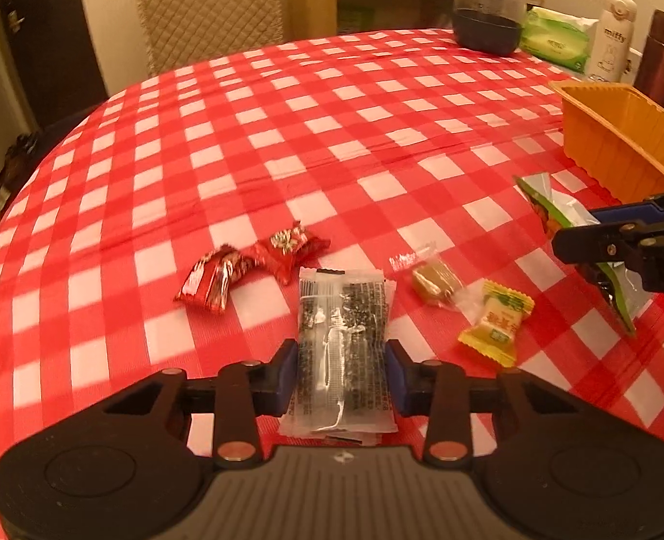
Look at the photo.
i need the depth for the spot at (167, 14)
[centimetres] 76.5 cm
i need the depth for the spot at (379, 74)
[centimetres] 39.6 cm
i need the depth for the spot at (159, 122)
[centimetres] 34.3 cm
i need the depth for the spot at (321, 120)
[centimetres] 32.1 cm
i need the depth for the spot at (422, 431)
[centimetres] 14.4 cm
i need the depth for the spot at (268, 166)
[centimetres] 27.5 cm
